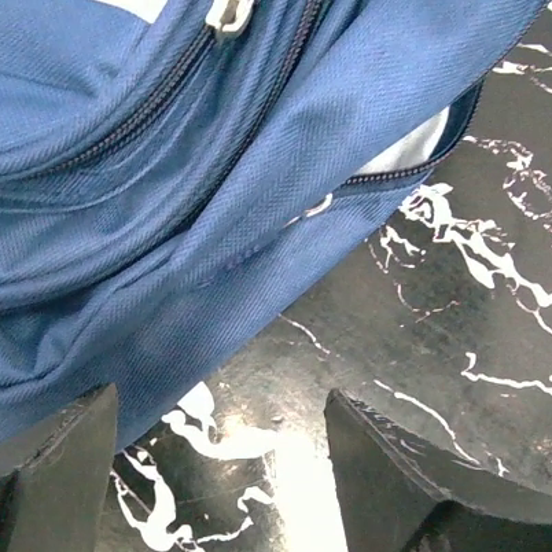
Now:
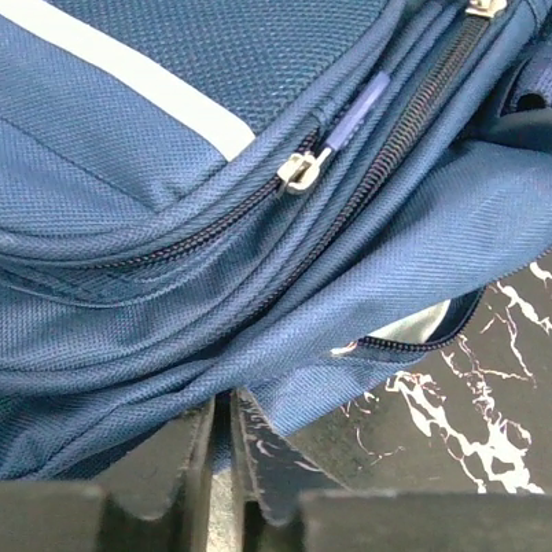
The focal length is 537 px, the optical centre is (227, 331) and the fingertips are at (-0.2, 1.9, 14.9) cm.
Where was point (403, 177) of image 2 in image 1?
out of view
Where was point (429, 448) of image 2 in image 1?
[491, 301]
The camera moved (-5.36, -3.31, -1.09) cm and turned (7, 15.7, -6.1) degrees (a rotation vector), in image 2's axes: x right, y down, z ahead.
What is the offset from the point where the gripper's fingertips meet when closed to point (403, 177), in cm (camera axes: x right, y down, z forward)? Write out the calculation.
Match in image 1: out of view, so can't triangulate
Depth ≈ 13.8 cm
Right of the camera = (x - centre x) · depth / focal length = (403 - 227) · 13.8 / 537 = 4.5 cm
Down from the camera = (y - centre y) · depth / focal length = (177 - 331) · 13.8 / 537 = -4.0 cm
From the fingertips = (right, down, depth) - fingertips = (4.5, -4.0, 13.8) - (-0.2, 1.9, 14.9) = (4.7, -5.9, -1.1) cm
Between the fingers? no
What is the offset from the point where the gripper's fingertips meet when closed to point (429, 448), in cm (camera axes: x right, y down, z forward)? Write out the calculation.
Match in image 1: (491, 301)
Lens distortion: small
Corrected for the turn = (491, 301) rotated by (-7, -15.7, 6.1) degrees = (325, 385)
Parallax in x = 325 - 429 = -104 px
Pixels from centre = 325 - 227 = 98 px
Depth = (focal length · move right - pixels from centre · move ahead) / parallax = (537 · (-5.36) - 98 · (-1.09)) / (-104) = (-2878.32 - (-106.82)) / (-104) = -2771.5 / (-104) = 26.6 cm
Right of the camera = (x - centre x) · depth / focal length = (429 - 227) · 26.6 / 537 = 10.0 cm
Down from the camera = (y - centre y) · depth / focal length = (448 - 331) · 26.6 / 537 = 5.8 cm
From the fingertips = (right, down, depth) - fingertips = (10.0, 5.8, 26.6) - (-0.2, 1.9, 14.9) = (10.2, 3.9, 11.7) cm
Between the fingers? no
